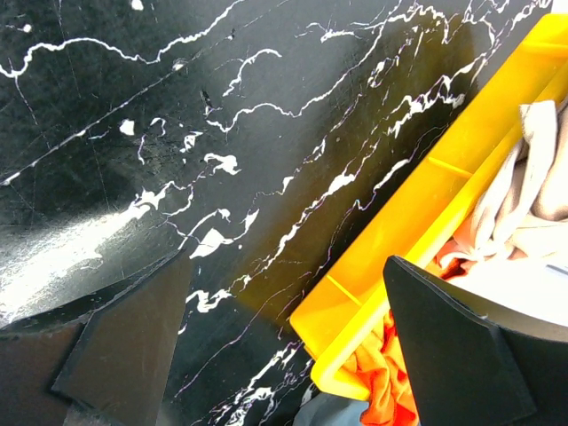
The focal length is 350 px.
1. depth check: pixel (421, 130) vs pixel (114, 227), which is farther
Pixel (421, 130)
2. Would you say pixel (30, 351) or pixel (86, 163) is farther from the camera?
Pixel (86, 163)
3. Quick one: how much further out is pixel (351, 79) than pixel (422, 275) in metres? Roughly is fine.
About 0.11 metres
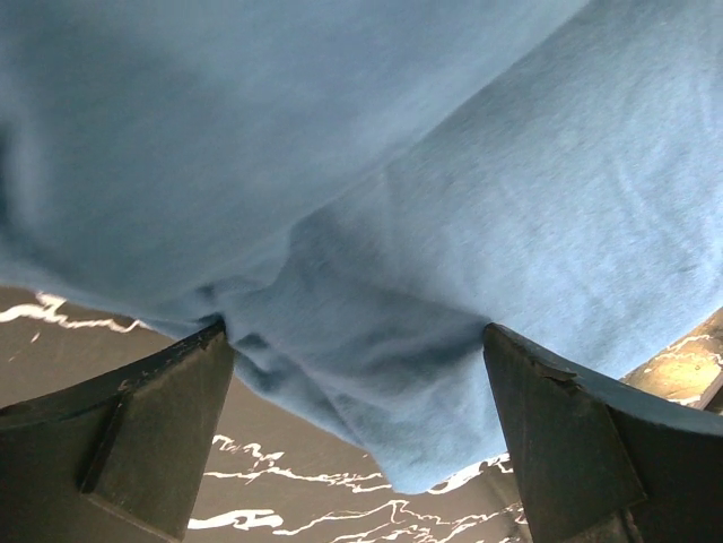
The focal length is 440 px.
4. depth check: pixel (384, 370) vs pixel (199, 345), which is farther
Pixel (384, 370)
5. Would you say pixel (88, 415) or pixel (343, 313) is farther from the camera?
Pixel (343, 313)
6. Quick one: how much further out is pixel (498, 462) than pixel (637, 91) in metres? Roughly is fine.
About 0.13 metres
